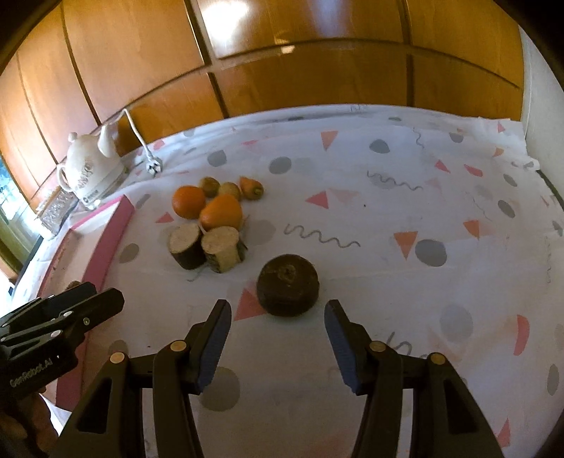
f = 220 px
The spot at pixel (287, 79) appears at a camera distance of 322 millimetres.
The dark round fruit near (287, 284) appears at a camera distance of 134 millimetres.
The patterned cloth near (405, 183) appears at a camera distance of 203 millimetres.
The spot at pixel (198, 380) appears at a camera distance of 60 millimetres.
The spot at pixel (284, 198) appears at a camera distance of 224 millimetres.
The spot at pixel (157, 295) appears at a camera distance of 170 millimetres.
